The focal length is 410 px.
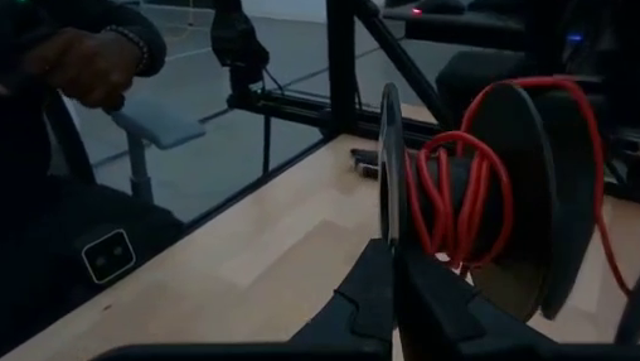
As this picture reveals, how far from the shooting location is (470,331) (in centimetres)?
5.9

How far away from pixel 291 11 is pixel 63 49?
17.166 ft

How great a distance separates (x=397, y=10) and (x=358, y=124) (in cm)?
46.7

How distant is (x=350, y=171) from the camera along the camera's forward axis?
598 millimetres

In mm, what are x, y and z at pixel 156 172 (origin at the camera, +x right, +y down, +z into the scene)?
(-874, -43, 2279)

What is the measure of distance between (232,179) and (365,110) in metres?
1.54

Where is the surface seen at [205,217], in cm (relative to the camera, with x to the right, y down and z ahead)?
(-14.0, 4.6, 51.7)

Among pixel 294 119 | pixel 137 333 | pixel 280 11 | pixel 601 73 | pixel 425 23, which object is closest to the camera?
pixel 601 73

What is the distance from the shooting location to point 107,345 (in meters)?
0.36

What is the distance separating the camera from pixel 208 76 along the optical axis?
375.7 cm

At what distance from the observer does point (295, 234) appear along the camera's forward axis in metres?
0.48

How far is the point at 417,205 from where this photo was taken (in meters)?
0.12

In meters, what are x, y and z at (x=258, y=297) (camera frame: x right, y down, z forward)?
(-0.058, 0.112, 0.394)

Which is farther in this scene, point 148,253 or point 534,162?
point 148,253

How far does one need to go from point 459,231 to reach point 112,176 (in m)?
2.44

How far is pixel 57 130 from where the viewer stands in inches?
32.21

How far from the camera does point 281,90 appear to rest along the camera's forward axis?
2.777ft

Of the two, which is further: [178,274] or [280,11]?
[280,11]

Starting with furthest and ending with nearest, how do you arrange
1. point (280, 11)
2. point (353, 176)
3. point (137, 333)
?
point (280, 11), point (353, 176), point (137, 333)

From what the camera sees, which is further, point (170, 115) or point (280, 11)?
point (280, 11)

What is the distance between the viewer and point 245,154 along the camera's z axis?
7.890 ft

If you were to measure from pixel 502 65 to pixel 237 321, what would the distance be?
0.996 feet

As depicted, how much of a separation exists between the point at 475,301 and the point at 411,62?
57.5 centimetres
